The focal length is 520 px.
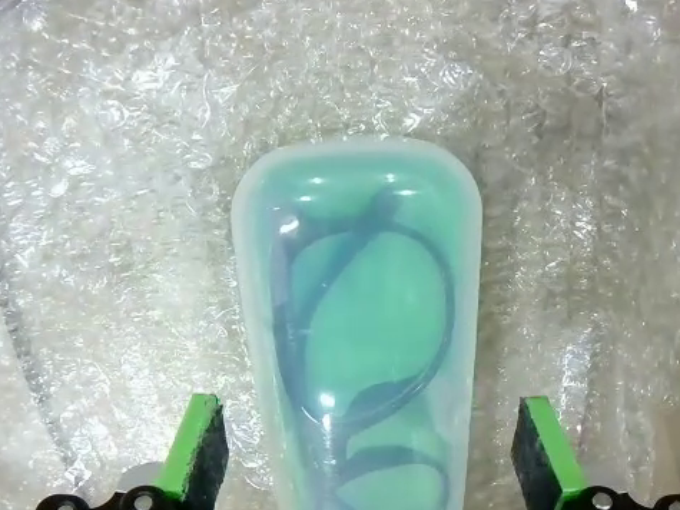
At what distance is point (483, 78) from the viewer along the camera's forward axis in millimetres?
127

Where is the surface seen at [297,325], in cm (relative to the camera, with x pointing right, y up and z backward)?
(-1.1, -1.8, -13.3)

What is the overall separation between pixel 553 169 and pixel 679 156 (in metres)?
0.035

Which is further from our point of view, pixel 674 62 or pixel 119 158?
pixel 119 158

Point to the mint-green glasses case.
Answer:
(355, 357)

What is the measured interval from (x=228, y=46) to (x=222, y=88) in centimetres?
1.2

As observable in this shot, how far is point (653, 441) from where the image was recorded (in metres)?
0.122

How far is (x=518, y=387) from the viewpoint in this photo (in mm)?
156

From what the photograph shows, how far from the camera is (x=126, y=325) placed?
0.162 meters

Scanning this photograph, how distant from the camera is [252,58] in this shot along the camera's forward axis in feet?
0.431

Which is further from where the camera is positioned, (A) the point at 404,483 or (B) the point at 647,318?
(A) the point at 404,483

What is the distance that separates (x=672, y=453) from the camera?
113 mm

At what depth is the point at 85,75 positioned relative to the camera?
13.5cm

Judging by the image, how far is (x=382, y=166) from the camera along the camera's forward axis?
11.9 cm

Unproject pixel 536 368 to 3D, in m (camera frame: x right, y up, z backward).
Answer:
(0.062, -0.036, -0.152)

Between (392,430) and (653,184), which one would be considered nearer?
(653,184)

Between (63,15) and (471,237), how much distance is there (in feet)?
0.437

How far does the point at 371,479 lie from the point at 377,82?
0.370ft
